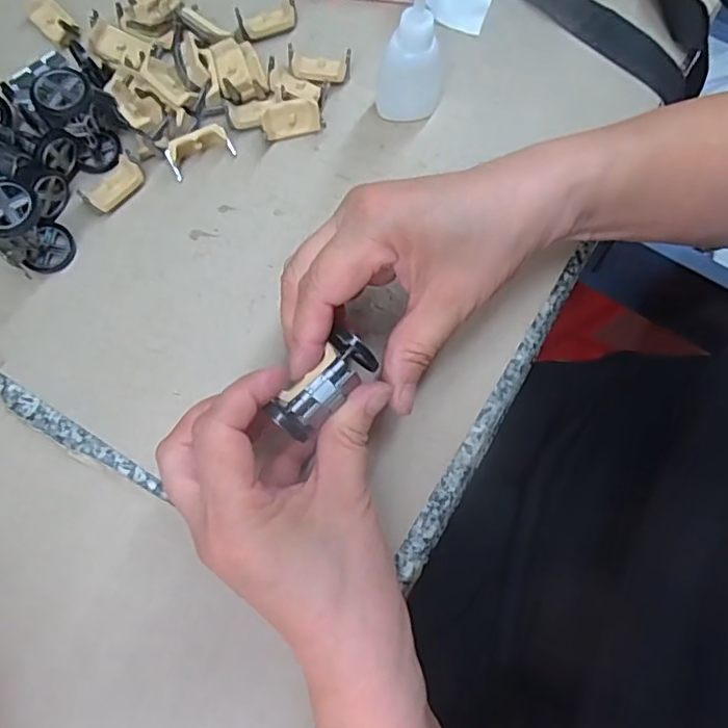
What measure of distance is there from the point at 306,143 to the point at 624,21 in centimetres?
20.9

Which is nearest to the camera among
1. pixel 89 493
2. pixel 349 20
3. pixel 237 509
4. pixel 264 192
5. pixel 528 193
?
pixel 237 509

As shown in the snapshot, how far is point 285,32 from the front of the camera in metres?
0.343

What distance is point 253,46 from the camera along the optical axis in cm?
33.4

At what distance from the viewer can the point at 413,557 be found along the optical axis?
10.82 inches

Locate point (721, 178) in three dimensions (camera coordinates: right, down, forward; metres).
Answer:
(0.160, -0.083, 0.259)

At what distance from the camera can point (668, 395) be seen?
28.2 centimetres

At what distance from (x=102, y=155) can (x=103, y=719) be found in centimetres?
27.9

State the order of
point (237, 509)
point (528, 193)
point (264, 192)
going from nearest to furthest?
1. point (237, 509)
2. point (528, 193)
3. point (264, 192)

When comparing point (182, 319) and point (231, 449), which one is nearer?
point (231, 449)

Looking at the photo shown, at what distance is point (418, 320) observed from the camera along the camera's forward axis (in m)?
0.239

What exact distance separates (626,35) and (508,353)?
0.216 metres

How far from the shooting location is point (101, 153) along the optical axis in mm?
320

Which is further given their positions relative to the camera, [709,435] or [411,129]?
[411,129]

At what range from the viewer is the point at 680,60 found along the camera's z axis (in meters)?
0.352

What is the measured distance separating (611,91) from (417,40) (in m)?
0.138

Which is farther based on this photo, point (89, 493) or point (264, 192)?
point (264, 192)

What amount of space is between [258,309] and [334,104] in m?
0.132

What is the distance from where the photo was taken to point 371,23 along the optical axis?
0.351m

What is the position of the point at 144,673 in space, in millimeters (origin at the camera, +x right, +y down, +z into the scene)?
(-97, 137, 256)

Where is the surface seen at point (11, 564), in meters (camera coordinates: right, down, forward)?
(-0.160, 0.091, 0.264)

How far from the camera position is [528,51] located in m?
0.353

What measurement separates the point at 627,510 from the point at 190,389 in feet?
0.725
